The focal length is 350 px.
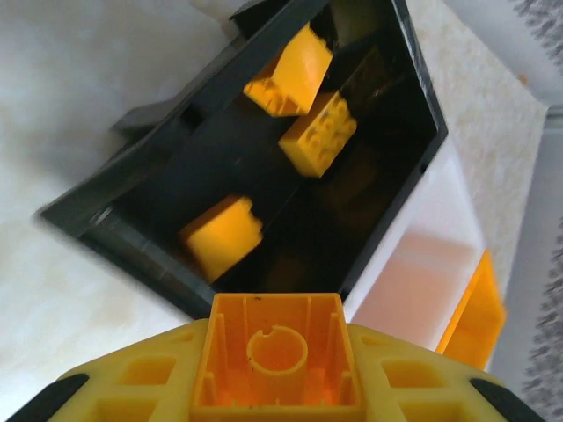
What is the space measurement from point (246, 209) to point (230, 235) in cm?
1.7

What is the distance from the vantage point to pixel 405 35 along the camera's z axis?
17.3cm

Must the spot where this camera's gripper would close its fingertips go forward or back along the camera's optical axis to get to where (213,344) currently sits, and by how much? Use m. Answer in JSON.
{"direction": "back", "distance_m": 0.022}

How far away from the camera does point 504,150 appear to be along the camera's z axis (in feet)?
1.564

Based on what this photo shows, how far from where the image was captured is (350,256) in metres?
0.183

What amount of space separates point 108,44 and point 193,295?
0.125 meters

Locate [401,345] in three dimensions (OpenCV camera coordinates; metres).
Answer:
(0.028, 0.029, 0.076)

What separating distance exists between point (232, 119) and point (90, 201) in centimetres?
10.5

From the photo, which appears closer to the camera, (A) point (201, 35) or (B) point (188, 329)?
(B) point (188, 329)

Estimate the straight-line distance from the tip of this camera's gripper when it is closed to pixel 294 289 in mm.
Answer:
96

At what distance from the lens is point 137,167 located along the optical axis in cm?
11.2

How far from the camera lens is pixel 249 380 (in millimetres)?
78

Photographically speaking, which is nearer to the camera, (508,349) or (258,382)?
(258,382)

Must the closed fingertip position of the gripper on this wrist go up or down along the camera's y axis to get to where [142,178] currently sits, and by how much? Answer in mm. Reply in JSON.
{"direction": "up", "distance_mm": 46}

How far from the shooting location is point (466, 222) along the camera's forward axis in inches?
10.38

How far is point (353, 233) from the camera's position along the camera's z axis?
19.3 centimetres

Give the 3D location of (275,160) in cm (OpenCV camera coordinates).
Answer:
(0.0, -3.5, 22.9)

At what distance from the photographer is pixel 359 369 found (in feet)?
0.217

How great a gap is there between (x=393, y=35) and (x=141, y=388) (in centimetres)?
18.8

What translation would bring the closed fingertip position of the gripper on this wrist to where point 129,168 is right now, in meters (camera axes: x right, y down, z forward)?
(-0.048, -0.049, 0.018)

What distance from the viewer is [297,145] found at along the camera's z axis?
216mm

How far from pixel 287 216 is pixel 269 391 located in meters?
0.164

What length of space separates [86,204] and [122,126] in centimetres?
5.5

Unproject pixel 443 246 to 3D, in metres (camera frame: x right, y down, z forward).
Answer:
(0.141, 0.028, 0.290)

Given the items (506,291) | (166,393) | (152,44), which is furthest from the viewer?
(506,291)

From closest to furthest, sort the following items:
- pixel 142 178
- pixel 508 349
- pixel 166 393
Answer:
pixel 166 393, pixel 142 178, pixel 508 349
